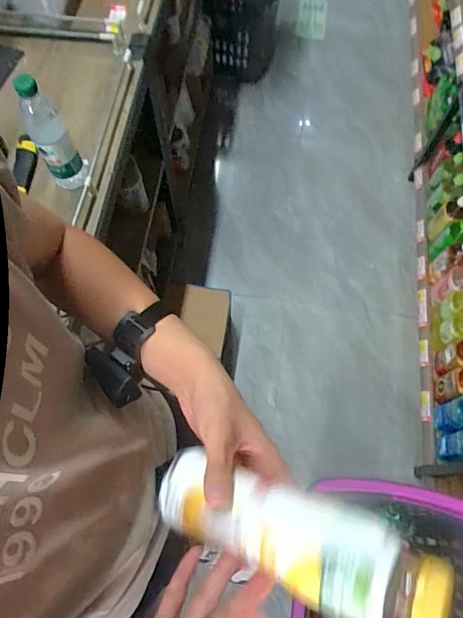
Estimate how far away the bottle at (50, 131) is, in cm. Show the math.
Edges: (16, 75), (82, 186)
True size ≈ 21.6 cm
Apparent size = sqrt((82 - 16)^2 + (186 - 75)^2) = 129 px
Focal length ≈ 450 px
Distance from the camera = focal length * true size / apparent size = 450 * 21.6 / 129 = 75.3 cm
